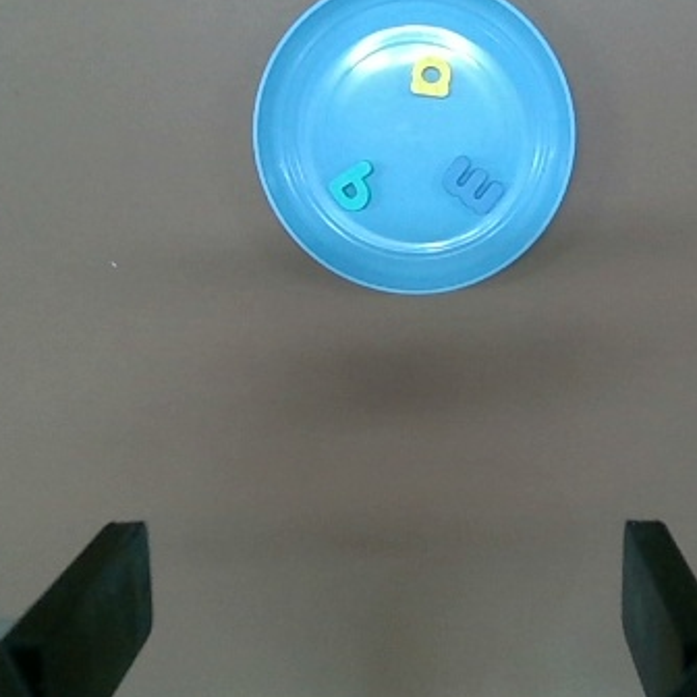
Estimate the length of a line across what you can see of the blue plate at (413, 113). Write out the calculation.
Actual span ≈ 19.7 cm
Opposite edges: (254, 132), (573, 132)
Span in the image = 573 − 254 = 319 px
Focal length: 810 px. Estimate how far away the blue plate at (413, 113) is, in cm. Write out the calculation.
Depth = focal length × actual span ÷ span in the image = 810 × 19.7 ÷ 319 = 50.0 cm
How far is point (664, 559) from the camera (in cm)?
13.1
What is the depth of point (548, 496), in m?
0.567
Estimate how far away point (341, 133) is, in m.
0.511
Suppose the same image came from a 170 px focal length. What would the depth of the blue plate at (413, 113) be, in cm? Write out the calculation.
Depth = focal length × actual span ÷ span in the image = 170 × 19.7 ÷ 319 = 10.5 cm
